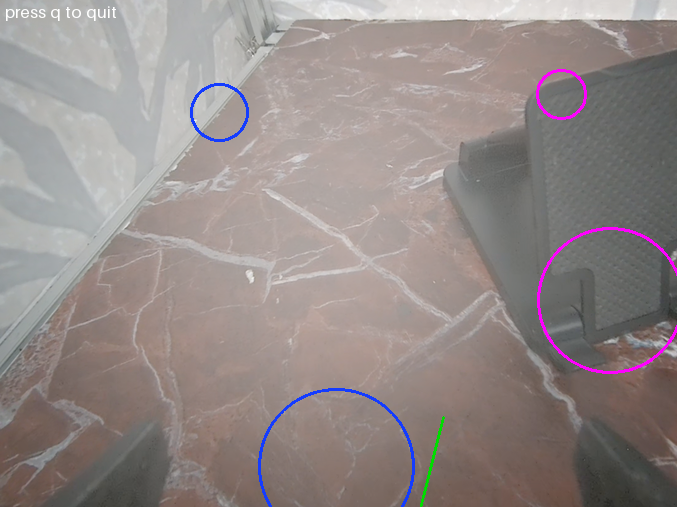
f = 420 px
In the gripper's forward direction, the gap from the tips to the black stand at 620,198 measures 6.7 cm.
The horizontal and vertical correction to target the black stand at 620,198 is 8.8 cm right and 2.6 cm up.
